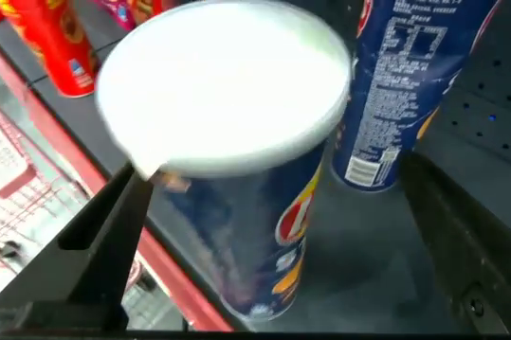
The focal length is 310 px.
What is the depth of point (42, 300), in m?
0.062
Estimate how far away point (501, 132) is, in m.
0.298
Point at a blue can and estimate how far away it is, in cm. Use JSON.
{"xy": [418, 36], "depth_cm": 17.0}
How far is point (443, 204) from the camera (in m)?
0.089
